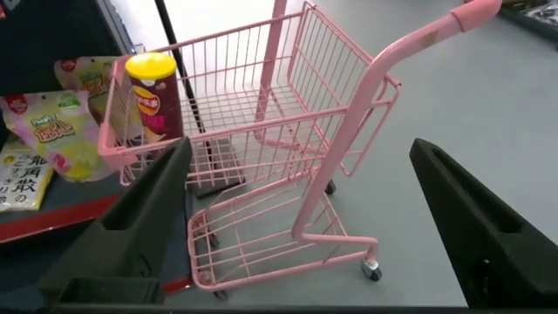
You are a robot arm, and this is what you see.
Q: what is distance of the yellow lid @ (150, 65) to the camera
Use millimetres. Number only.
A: 408
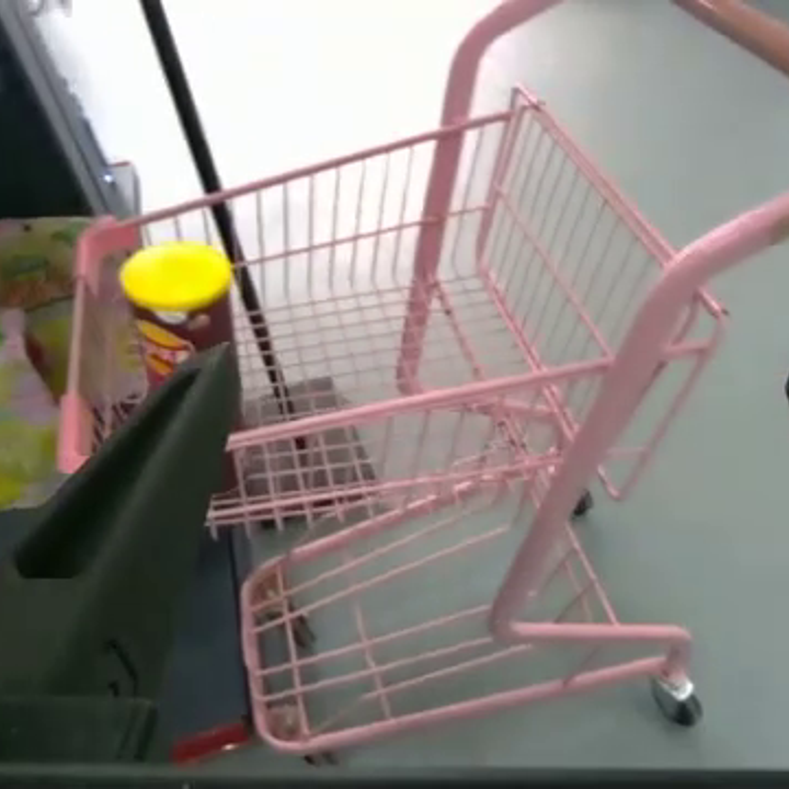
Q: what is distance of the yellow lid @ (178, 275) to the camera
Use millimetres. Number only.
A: 474
